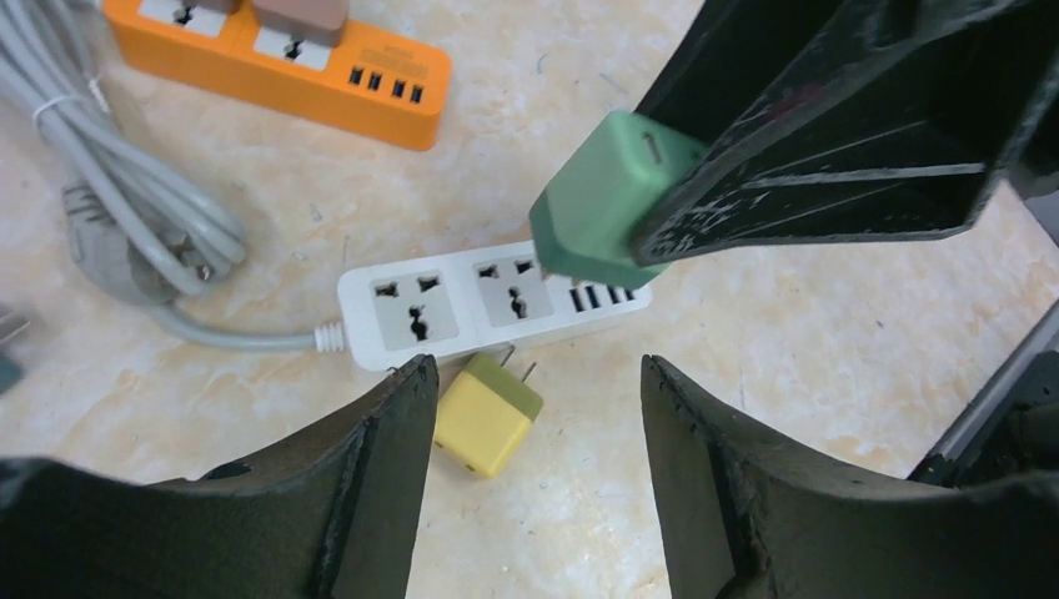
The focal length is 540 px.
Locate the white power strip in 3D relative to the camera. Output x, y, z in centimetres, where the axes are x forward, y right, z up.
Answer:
(25.0, -4.1, -0.3)
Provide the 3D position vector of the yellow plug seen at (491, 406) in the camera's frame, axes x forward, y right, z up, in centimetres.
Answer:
(24.4, -2.1, -4.8)
